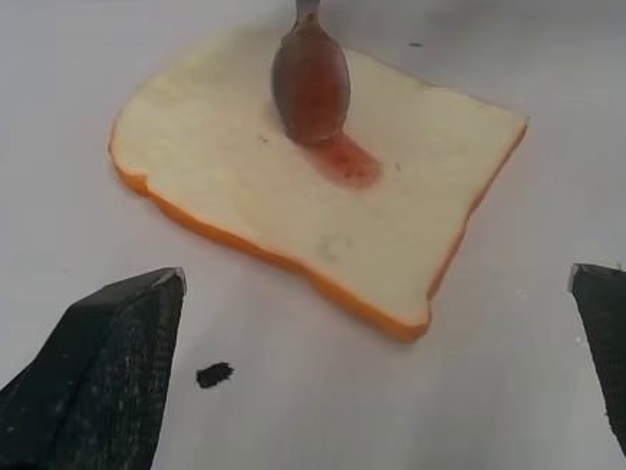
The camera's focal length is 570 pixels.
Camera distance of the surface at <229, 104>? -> Around 0.22 meters.
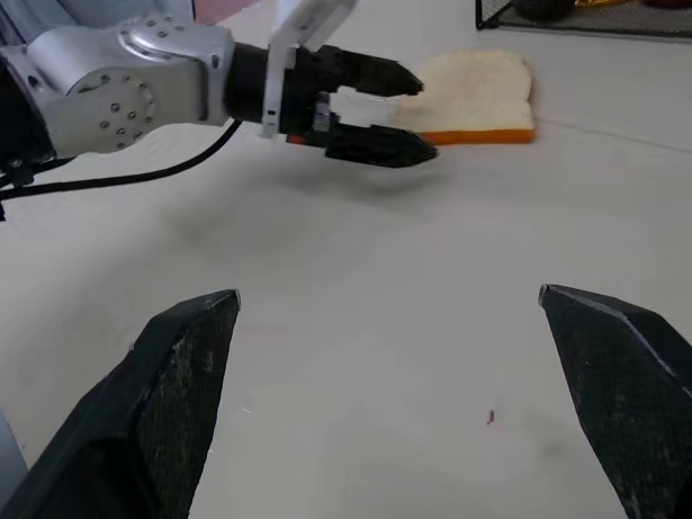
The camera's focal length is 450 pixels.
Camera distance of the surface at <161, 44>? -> Around 0.26 meters.
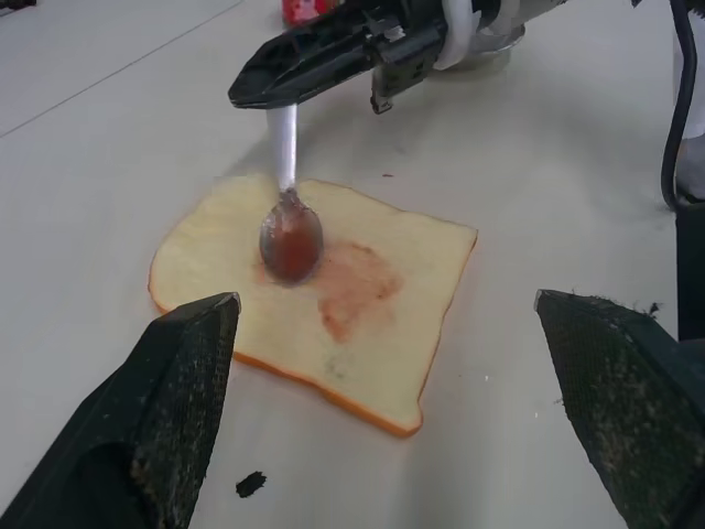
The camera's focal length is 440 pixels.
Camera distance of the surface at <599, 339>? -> Around 0.08 meters.
